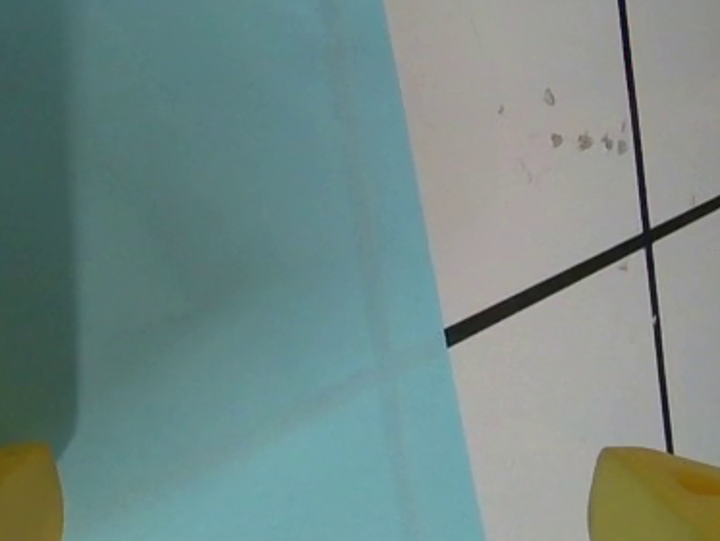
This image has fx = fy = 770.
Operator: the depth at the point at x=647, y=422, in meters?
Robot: The z-distance from the camera to the point at x=647, y=422 is 0.209 m.
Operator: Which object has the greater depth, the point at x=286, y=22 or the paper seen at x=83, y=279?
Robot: Of the point at x=286, y=22 and the paper seen at x=83, y=279, the more distant from the viewpoint is the point at x=286, y=22.
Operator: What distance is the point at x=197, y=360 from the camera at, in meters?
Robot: The distance between the lens and the point at x=197, y=360 is 0.113 m.
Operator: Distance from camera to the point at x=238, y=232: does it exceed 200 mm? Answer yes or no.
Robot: no
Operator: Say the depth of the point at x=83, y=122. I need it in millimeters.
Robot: Relative to the camera, the point at x=83, y=122 sits at a depth of 98 mm.
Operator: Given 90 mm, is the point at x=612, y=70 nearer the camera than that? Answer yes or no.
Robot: no
